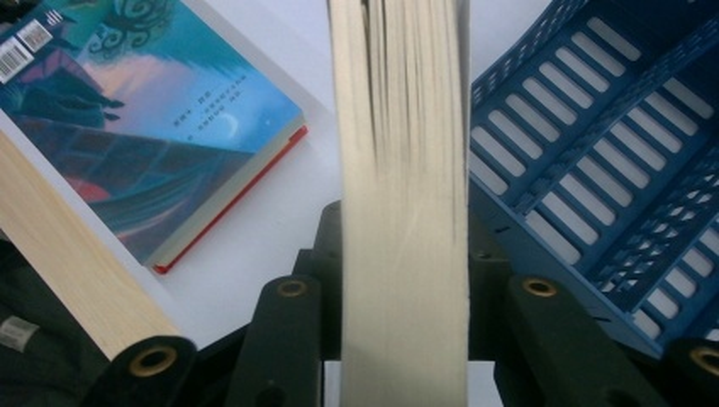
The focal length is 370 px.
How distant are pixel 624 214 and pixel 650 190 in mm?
33

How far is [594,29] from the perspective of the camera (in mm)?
354

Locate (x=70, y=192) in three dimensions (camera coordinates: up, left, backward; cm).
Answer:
(1.0, 25.8, -32.7)

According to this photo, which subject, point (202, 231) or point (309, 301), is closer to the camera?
point (309, 301)

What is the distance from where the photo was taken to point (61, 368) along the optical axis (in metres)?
0.382

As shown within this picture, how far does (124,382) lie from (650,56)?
455 millimetres

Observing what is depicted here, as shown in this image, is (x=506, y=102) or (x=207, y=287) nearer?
(x=207, y=287)

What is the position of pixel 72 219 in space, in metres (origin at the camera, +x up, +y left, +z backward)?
(-0.015, 0.268, -0.342)

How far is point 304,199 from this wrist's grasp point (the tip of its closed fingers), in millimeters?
218

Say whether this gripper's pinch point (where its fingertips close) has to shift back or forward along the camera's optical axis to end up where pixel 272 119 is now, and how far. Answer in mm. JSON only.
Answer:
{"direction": "forward", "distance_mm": 178}

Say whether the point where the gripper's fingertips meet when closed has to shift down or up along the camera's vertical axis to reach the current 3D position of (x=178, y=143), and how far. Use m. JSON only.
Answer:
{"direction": "up", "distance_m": 0.054}

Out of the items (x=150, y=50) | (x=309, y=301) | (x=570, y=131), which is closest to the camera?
(x=309, y=301)

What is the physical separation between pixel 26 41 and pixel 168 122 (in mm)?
151

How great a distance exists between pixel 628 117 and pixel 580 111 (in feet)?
0.141

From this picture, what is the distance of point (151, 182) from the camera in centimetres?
28.4

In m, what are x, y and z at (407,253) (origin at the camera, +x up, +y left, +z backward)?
(-0.010, -0.009, -0.071)

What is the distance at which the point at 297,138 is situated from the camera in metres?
0.328

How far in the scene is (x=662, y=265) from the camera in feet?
0.738

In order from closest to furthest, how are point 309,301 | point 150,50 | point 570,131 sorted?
point 309,301, point 150,50, point 570,131

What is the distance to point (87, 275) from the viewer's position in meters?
0.329

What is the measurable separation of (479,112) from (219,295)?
0.911 ft

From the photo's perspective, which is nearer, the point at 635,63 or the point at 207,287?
the point at 207,287

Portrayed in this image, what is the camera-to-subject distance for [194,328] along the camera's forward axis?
0.986 ft

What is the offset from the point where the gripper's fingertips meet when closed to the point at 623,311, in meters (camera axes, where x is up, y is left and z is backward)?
(-0.058, -0.150, -0.107)

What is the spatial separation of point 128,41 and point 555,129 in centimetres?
38.0

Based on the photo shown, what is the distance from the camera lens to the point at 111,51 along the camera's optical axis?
30.7 cm

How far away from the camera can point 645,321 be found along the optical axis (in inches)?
11.59
